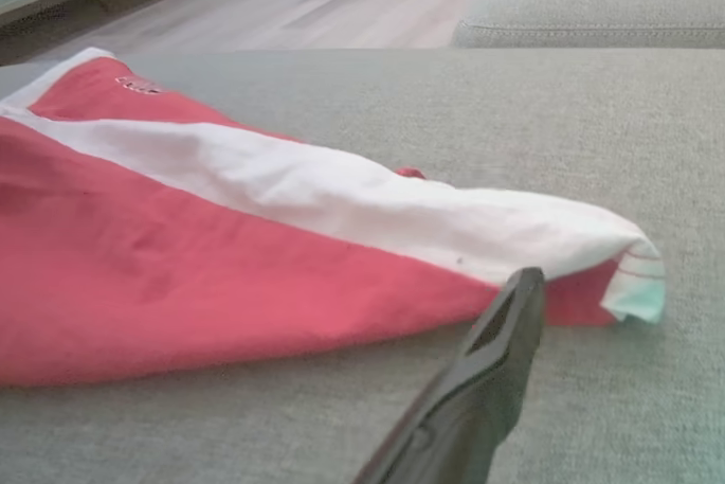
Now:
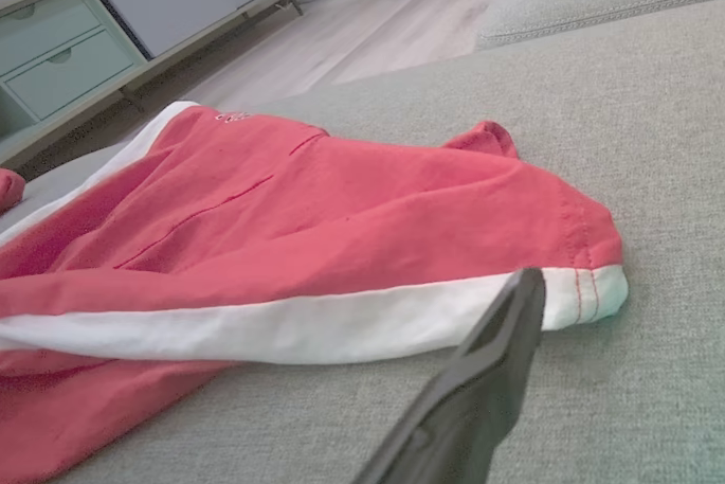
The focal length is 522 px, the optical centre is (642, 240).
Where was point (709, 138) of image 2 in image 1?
[659, 246]
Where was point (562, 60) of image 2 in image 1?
[525, 91]
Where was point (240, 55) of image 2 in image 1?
out of view
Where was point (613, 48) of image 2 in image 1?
[584, 90]
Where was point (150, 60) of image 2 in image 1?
out of view
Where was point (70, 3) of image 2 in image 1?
out of view
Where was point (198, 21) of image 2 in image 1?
out of view
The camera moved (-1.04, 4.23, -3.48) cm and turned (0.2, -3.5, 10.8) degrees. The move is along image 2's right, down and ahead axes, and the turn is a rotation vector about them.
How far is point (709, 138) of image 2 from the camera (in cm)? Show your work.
In image 1: (659, 246)
Lens distortion: small
With the camera's turn undone = (659, 246) rotated by (-0.2, 3.5, -10.8) degrees = (692, 242)
Shift in y = 242 − 138 = 104 px
Pixels from centre = 242 − 240 = 2 px
Depth = (focal length × move down − pixels from centre × move ahead) / shift = (522 × 4.23 − 2 × (-3.48)) / 104 = (2208.06 − (-6.96)) / 104 = 2215.02 / 104 = 21.3 cm
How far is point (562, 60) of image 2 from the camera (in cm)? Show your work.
In image 1: (525, 91)
Lens distortion: small
With the camera's turn undone = (525, 91) rotated by (-0.2, 3.5, -10.8) degrees = (533, 116)
Shift in y = 116 − 60 = 56 px
Pixels from centre = 116 − 240 = -124 px
Depth = (focal length × move down − pixels from centre × move ahead) / shift = (522 × 4.23 − (-124) × (-3.48)) / 56 = (2208.06 − 431.52) / 56 = 1776.54 / 56 = 31.7 cm
